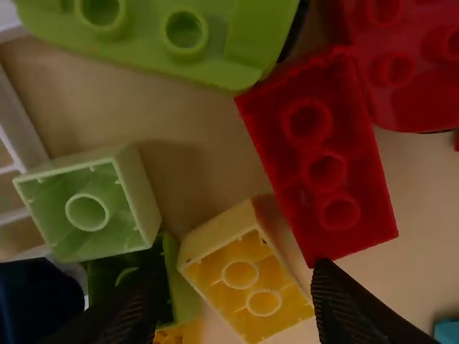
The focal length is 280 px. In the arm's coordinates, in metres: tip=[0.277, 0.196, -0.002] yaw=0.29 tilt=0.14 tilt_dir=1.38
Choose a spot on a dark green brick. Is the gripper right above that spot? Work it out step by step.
Dark green brick: pixel (183, 294)
Where the gripper would land: (235, 264)
Gap right in the image ≈ -0.021 m
Gap up in the image ≈ -0.017 m
Image right, in the arm's axes = (cos(yaw), sin(yaw)) = (cos(0.29), sin(0.29)) = (0.958, 0.286)
Image up, in the arm's axes = (-sin(yaw), cos(yaw)) = (-0.286, 0.958)
Move = gap right × image right + gap up × image up = -0.021 × (0.958, 0.286) + (-0.017) × (-0.286, 0.958) = (-0.015, -0.022) m
New position = tip + move = (0.277, 0.196) + (-0.015, -0.022) = (0.262, 0.174) m
Distance to move = √((-0.015)² + (-0.022)²) = 0.027 m
Lined up (within 0.02 m)? 0.027 ≥ 0.02, so no
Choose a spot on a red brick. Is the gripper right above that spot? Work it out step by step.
Red brick: pixel (330, 158)
Where the gripper would land: (235, 264)
Gap right in the image ≈ 0.030 m
Gap up in the image ≈ 0.040 m
Image right, in the arm's axes = (cos(yaw), sin(yaw)) = (cos(0.29), sin(0.29)) = (0.958, 0.286)
Image up, in the arm's axes = (-sin(yaw), cos(yaw)) = (-0.286, 0.958)
Move = gap right × image right + gap up × image up = 0.030 × (0.958, 0.286) + 0.040 × (-0.286, 0.958) = (0.017, 0.047) m
New position = tip + move = (0.277, 0.196) + (0.017, 0.047) = (0.294, 0.243) m
Distance to move = √(0.017² + 0.047²) = 0.050 m
Lined up (within 0.02 m)? 0.050 ≥ 0.02, so no
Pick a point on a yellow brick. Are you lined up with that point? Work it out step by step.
Yellow brick: pixel (251, 287)
Where the gripper would land: (235, 264)
Gap right in the image ≈ 0.006 m
Gap up in the image ≈ -0.009 m
Image right, in the arm's axes = (cos(yaw), sin(yaw)) = (cos(0.29), sin(0.29)) = (0.958, 0.286)
Image up, in the arm's axes = (-sin(yaw), cos(yaw)) = (-0.286, 0.958)
Move = gap right × image right + gap up × image up = 0.006 × (0.958, 0.286) + (-0.009) × (-0.286, 0.958) = (0.008, -0.007) m
New position = tip + move = (0.277, 0.196) + (0.008, -0.007) = (0.285, 0.189) m
Distance to move = √(0.008² + (-0.007)²) = 0.011 m
Lined up (within 0.02 m)? 0.011 < 0.02, so yes
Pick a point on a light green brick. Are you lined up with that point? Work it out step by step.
Light green brick: pixel (90, 204)
Where the gripper would land: (235, 264)
Gap right in the image ≈ -0.049 m
Gap up in the image ≈ 0.023 m
Image right, in the arm's axes = (cos(yaw), sin(yaw)) = (cos(0.29), sin(0.29)) = (0.958, 0.286)
Image up, in the arm's axes = (-sin(yaw), cos(yaw)) = (-0.286, 0.958)
Move = gap right × image right + gap up × image up = -0.049 × (0.958, 0.286) + 0.023 × (-0.286, 0.958) = (-0.054, 0.008) m
New position = tip + move = (0.277, 0.196) + (-0.054, 0.008) = (0.223, 0.204) m
Distance to move = √((-0.054)² + 0.008²) = 0.055 m
Lined up (within 0.02 m)? 0.055 ≥ 0.02, so no
